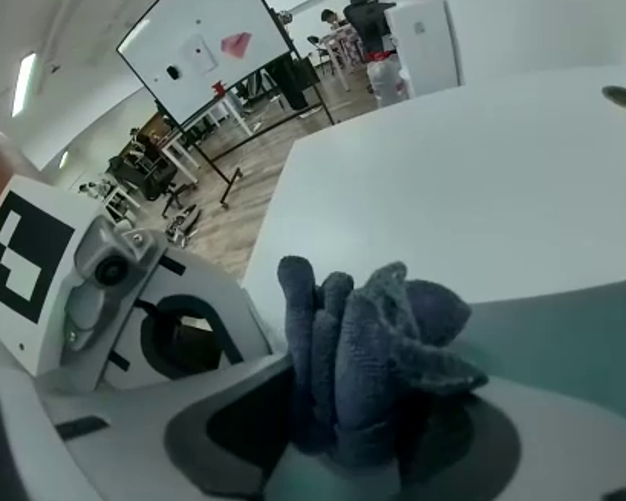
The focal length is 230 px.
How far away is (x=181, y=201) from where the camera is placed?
2.93m

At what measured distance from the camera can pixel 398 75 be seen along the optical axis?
54.22 inches

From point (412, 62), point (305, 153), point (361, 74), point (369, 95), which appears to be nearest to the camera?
point (305, 153)

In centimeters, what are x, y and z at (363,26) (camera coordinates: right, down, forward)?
(35.6, -181.4, 137.4)

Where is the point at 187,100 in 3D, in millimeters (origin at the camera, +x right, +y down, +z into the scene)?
(-1023, -1164, 1534)

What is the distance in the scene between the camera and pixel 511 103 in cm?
18.3

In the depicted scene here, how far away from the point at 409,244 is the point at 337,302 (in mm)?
93

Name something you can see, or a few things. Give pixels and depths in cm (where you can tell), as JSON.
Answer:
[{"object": "cloth", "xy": [365, 343], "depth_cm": 8.1}, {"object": "notebook", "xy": [570, 337]}]

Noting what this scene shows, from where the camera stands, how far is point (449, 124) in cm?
21.4

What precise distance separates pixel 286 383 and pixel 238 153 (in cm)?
321.6

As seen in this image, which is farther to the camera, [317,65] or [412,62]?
[317,65]

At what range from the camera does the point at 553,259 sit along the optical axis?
0.325 feet

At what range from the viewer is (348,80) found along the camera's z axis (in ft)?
8.73

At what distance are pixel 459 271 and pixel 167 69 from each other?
2.19 m

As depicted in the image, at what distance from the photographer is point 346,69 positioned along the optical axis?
2.68m

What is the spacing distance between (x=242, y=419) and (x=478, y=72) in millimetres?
1288

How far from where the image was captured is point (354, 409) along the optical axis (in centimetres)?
7.8

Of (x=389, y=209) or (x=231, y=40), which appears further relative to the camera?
(x=231, y=40)
